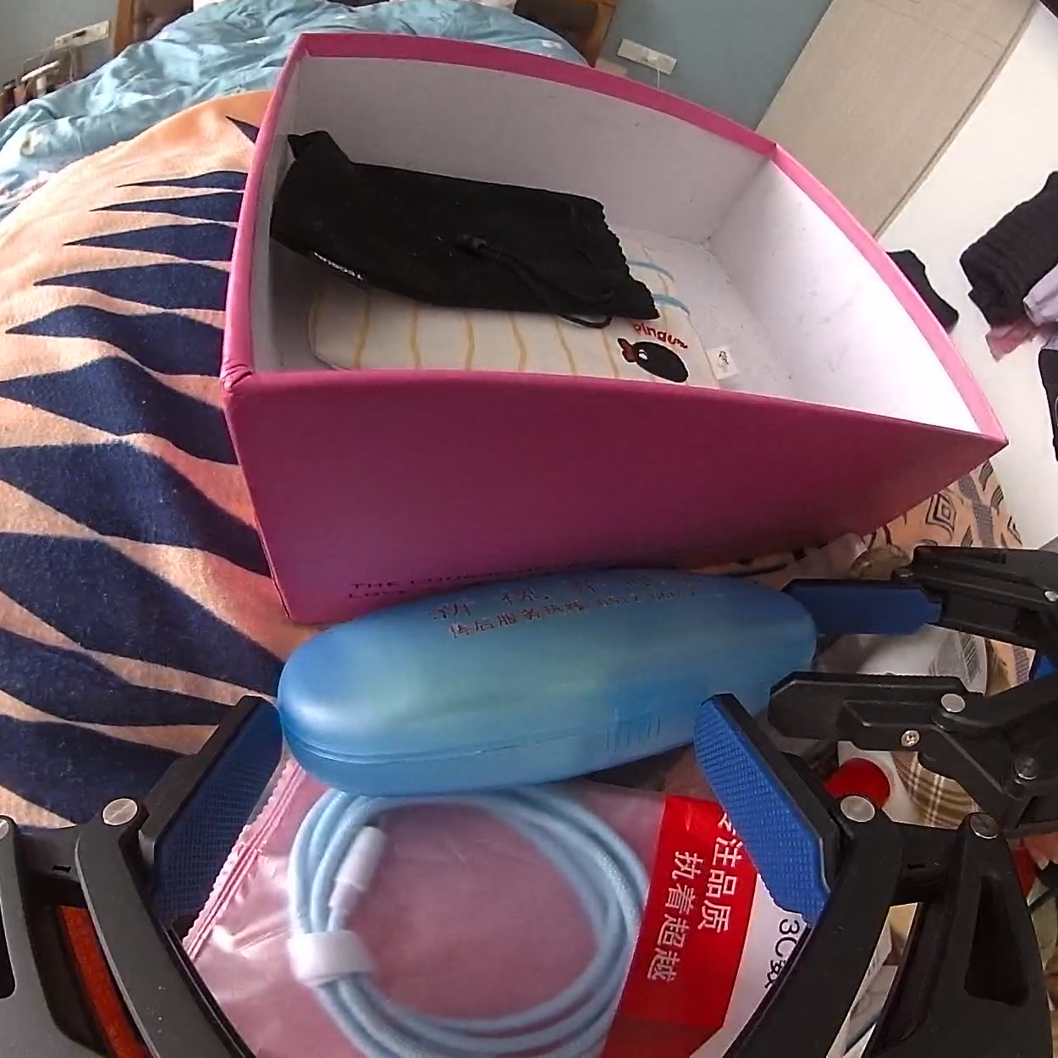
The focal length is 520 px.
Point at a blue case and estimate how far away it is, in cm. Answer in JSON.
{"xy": [574, 674], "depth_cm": 11.1}
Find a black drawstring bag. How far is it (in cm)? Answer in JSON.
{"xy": [428, 238], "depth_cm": 19.1}
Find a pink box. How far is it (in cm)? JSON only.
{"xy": [391, 487], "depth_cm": 8.5}
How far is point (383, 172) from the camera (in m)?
0.198
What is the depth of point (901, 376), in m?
0.198
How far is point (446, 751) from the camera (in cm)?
10.3
